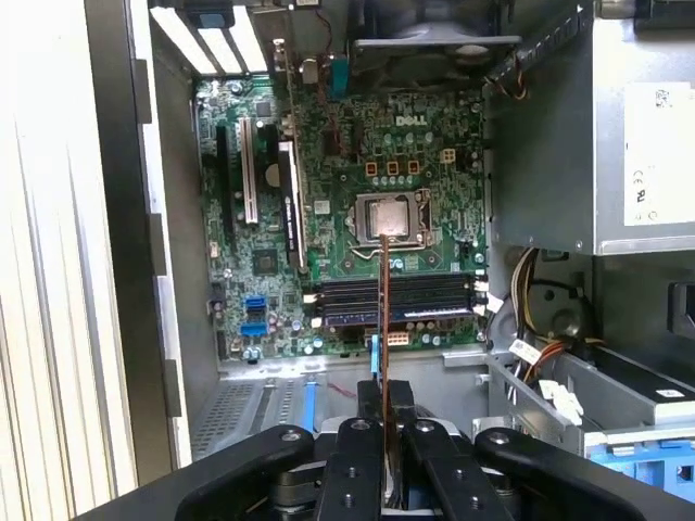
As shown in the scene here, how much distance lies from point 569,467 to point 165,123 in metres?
0.304

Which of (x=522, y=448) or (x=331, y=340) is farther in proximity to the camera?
(x=331, y=340)

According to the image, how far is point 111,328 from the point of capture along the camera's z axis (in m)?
0.387

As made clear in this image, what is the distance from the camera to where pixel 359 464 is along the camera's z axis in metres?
0.095

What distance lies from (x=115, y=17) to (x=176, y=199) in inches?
5.06

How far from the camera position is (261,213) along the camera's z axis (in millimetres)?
369

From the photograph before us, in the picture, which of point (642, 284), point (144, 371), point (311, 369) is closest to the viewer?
point (144, 371)

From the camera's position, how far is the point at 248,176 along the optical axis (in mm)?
355

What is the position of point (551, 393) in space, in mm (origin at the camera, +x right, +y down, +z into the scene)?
(140, 89, 294)

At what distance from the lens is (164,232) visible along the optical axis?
0.725ft

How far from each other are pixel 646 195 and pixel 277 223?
26.6 centimetres

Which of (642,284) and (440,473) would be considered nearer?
(440,473)

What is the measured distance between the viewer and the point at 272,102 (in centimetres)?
36.1

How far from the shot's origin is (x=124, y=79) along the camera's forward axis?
207mm

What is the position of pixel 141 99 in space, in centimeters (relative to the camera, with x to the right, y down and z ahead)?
(-10.3, -8.2, 21.1)

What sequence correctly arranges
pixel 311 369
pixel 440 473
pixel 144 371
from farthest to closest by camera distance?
pixel 311 369 → pixel 144 371 → pixel 440 473

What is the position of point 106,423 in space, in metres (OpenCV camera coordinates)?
(-0.224, 0.147, 0.394)

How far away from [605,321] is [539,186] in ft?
0.562

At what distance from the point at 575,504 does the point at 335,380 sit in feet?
1.084

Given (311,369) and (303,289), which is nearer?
(303,289)

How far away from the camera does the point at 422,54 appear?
0.250 m

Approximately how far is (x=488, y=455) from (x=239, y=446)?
2.39 inches

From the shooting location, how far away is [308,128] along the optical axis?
367 millimetres
